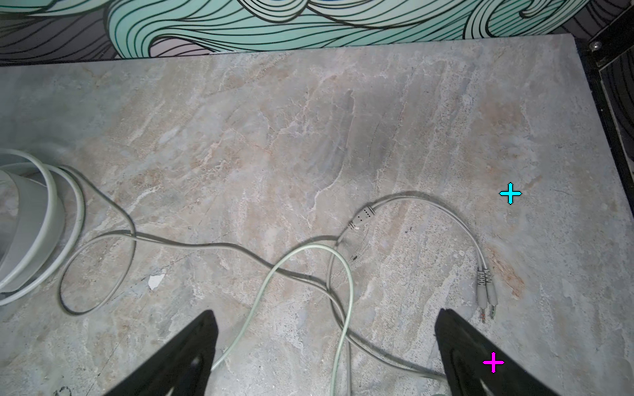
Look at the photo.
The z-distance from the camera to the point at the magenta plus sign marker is 62 millimetres.
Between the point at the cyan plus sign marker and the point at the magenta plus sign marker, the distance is 275 millimetres.
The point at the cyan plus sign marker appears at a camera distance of 269 millimetres.
